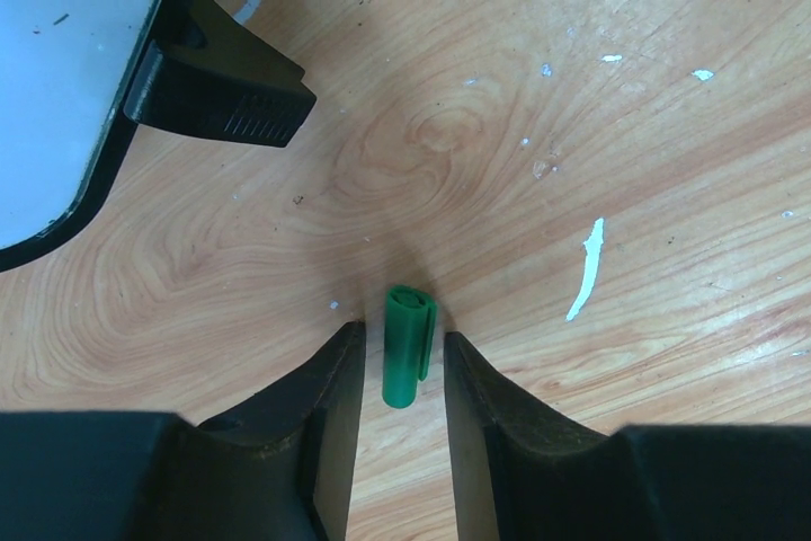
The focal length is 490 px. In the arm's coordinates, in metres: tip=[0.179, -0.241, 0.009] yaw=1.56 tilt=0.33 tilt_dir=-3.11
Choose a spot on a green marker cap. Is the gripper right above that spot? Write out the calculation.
Green marker cap: at (411, 307)
Where the gripper would land: (402, 335)
Error right in the picture ≈ 0.003 m
Error up in the picture ≈ 0.015 m
Picture right, in the arm's axes = (cos(yaw), sin(yaw)) = (cos(1.56), sin(1.56)) = (0.011, 1.000)
Picture up, in the arm's axes = (-sin(yaw), cos(yaw)) = (-1.000, 0.011)
Move = error right · picture right + error up · picture up = 0.003 · (0.011, 1.000) + 0.015 · (-1.000, 0.011) = (-0.015, 0.003) m
Goal = tip + move = (0.179, -0.241) + (-0.015, 0.003) = (0.164, -0.238) m
Length of the move = √((-0.015)² + 0.003²) = 0.015 m
Lined up (within 0.02 m)? 0.015 < 0.02, so yes
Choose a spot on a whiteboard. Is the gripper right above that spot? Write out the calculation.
Whiteboard: at (23, 61)
Where the gripper would land: (402, 335)
Error right in the picture ≈ -0.054 m
Error up in the picture ≈ 0.082 m
Picture right, in the arm's axes = (cos(yaw), sin(yaw)) = (cos(1.56), sin(1.56)) = (0.011, 1.000)
Picture up, in the arm's axes = (-sin(yaw), cos(yaw)) = (-1.000, 0.011)
Move = error right · picture right + error up · picture up = -0.054 · (0.011, 1.000) + 0.082 · (-1.000, 0.011) = (-0.083, -0.053) m
Goal = tip + move = (0.179, -0.241) + (-0.083, -0.053) = (0.096, -0.294) m
Length of the move = √((-0.083)² + (-0.053)²) = 0.098 m
Lined up (within 0.02 m)? 0.098 ≥ 0.02, so no
